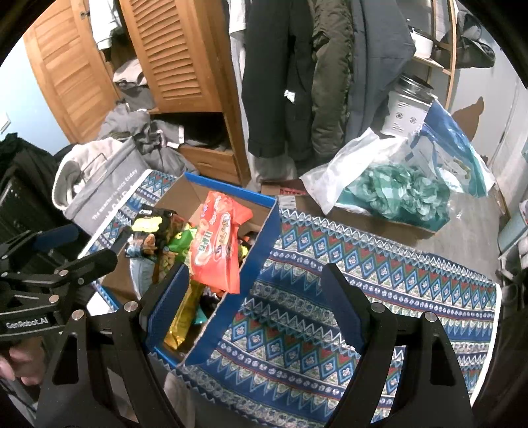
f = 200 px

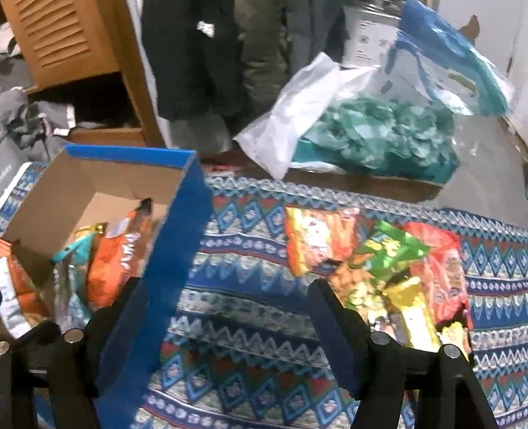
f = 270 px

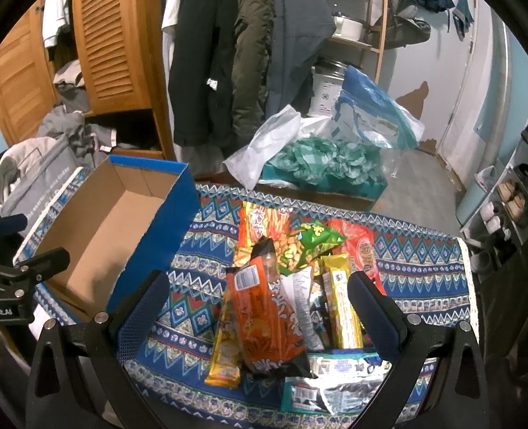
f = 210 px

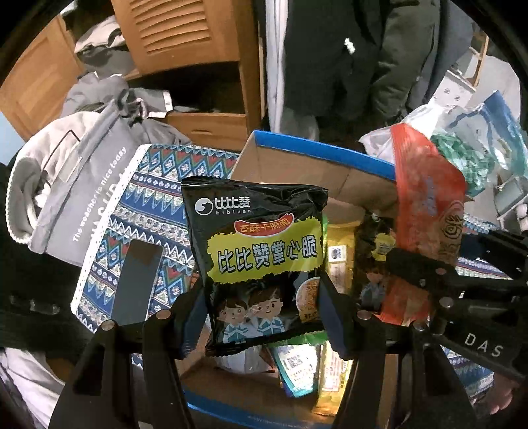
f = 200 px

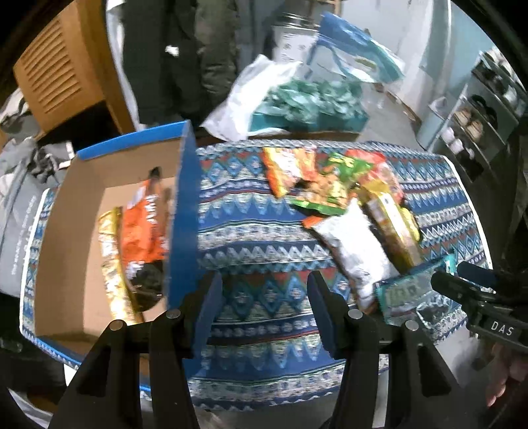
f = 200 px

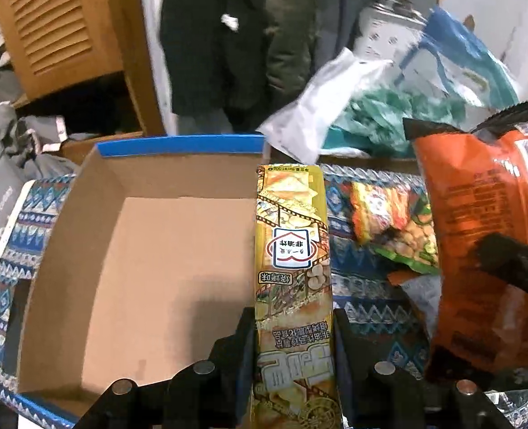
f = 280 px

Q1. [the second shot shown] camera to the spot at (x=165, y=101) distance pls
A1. The z-distance from the camera to the spot at (x=165, y=101) is 51.9 cm.

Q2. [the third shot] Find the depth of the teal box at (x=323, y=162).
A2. The z-distance from the camera to the teal box at (x=323, y=162) is 48.1 cm.

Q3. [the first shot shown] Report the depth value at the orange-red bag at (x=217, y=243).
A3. From the look of it, the orange-red bag at (x=217, y=243) is 28.7 cm from the camera.

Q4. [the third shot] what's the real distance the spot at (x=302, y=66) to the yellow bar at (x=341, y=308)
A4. The real-world distance between the spot at (x=302, y=66) and the yellow bar at (x=341, y=308) is approximately 52.5 cm.

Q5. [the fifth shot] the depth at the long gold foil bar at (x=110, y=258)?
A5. Looking through the camera, the long gold foil bar at (x=110, y=258) is about 22.7 cm away.

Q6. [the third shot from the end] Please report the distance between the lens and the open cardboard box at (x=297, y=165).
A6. From the look of it, the open cardboard box at (x=297, y=165) is 26.0 cm from the camera.

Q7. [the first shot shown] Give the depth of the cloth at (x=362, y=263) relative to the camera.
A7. The distance between the lens and the cloth at (x=362, y=263) is 35.0 cm.

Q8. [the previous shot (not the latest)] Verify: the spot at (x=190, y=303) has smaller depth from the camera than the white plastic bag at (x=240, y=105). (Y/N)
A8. Y

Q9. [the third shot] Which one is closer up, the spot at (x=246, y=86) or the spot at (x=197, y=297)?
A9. Between the spot at (x=246, y=86) and the spot at (x=197, y=297), the one closer to the camera is the spot at (x=197, y=297).

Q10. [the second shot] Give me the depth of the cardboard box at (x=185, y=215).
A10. The camera sees the cardboard box at (x=185, y=215) at a depth of 27.1 cm.

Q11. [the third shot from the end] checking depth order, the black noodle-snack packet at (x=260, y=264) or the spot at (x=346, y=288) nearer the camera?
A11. Comparing how far the black noodle-snack packet at (x=260, y=264) and the spot at (x=346, y=288) are from the camera, the nearer is the black noodle-snack packet at (x=260, y=264).

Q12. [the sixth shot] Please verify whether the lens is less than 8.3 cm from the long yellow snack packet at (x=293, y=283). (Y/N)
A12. N

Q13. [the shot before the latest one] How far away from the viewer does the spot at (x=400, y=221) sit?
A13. Along the camera's viewing axis, the spot at (x=400, y=221) is 24.0 cm out.

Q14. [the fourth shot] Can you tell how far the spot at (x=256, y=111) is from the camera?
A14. The picture puts the spot at (x=256, y=111) at a depth of 63.6 cm.

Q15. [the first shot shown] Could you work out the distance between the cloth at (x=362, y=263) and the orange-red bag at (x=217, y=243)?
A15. The Euclidean distance from the cloth at (x=362, y=263) to the orange-red bag at (x=217, y=243) measures 27.8 cm.

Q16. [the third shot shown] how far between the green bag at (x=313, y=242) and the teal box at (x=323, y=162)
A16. Going straight from the green bag at (x=313, y=242) to the teal box at (x=323, y=162) covers 23.9 cm.

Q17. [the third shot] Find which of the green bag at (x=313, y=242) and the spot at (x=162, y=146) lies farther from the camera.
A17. Measured from the camera, the farther of the green bag at (x=313, y=242) and the spot at (x=162, y=146) is the spot at (x=162, y=146).

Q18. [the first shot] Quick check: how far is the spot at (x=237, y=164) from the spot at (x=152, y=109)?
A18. The distance separating the spot at (x=237, y=164) and the spot at (x=152, y=109) is roughly 55.8 cm.

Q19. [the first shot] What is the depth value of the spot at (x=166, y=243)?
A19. The spot at (x=166, y=243) has a depth from the camera of 32.5 cm.

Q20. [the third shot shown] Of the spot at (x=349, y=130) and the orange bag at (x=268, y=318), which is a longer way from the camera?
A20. Of the spot at (x=349, y=130) and the orange bag at (x=268, y=318), the more remote from the camera is the spot at (x=349, y=130).

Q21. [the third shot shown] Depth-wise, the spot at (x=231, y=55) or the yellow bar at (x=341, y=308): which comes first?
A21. Comparing the spot at (x=231, y=55) and the yellow bar at (x=341, y=308), the smaller distance from the camera belongs to the yellow bar at (x=341, y=308).

